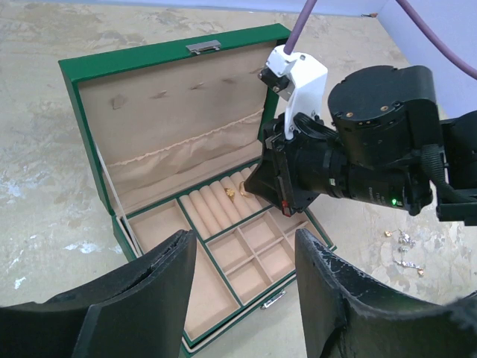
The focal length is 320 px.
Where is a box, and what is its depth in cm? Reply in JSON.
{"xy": [174, 104], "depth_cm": 32.2}
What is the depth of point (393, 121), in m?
0.206
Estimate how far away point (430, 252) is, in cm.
55.7
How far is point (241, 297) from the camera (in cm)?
36.7
